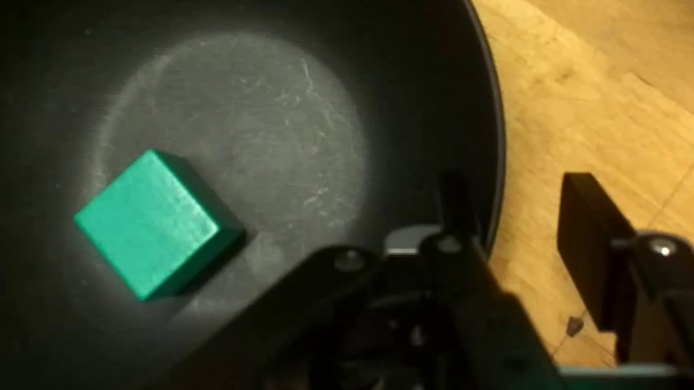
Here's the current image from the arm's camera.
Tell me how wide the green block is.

Around 36mm, I'd say.

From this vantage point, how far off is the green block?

Estimated at 210mm.

